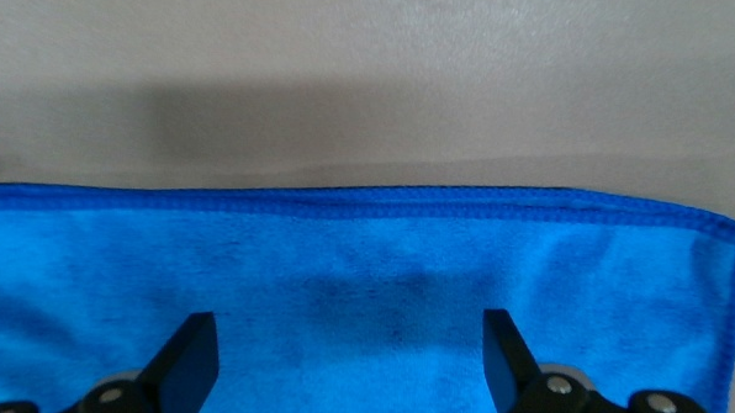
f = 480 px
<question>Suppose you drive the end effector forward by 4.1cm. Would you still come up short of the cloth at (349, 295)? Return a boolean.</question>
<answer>False</answer>
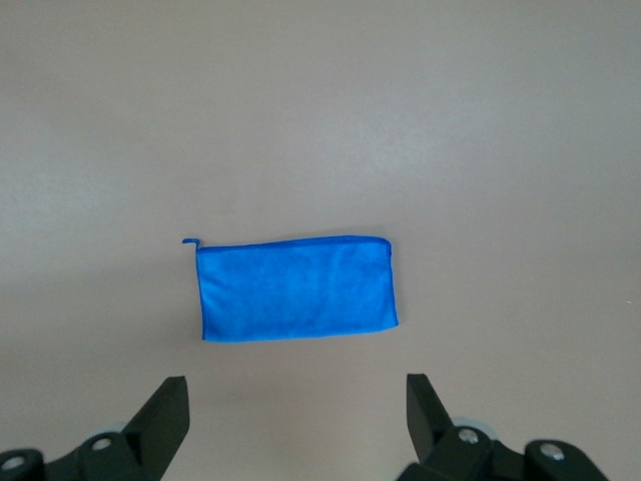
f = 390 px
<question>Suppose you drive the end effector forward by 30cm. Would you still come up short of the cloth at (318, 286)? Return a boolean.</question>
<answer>True</answer>
